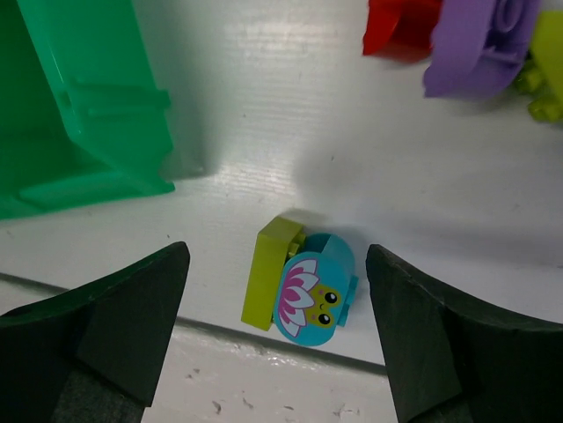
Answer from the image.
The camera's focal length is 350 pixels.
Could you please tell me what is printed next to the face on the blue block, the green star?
It isn't a green star but a pink and white petal-like design.
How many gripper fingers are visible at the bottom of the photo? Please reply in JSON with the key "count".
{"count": 2}
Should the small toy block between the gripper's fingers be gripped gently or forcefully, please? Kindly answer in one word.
Gently
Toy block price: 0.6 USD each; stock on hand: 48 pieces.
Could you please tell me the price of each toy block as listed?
Each toy block is listed at 0.6 USD.
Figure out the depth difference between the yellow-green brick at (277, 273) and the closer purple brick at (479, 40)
8.2 centimetres, approximately.
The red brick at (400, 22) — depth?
The depth is 14.4 centimetres.
